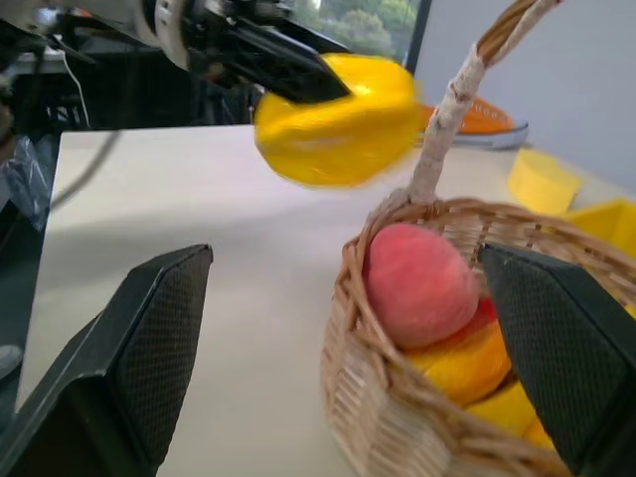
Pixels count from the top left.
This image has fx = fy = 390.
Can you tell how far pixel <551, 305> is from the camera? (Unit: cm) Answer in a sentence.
The distance from the camera to pixel <551, 305> is 7.3 cm.
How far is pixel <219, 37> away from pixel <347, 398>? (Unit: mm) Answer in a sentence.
In the real scene, pixel <219, 37> and pixel <347, 398> are separated by 205 mm, point to point.
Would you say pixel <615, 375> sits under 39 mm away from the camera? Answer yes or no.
no
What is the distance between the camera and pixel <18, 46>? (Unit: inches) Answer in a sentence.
The z-distance from the camera to pixel <18, 46> is 10.4 in.
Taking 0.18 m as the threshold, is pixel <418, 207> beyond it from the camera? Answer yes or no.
yes
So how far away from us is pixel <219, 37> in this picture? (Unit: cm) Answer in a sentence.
The distance from the camera to pixel <219, 37> is 20.9 cm.
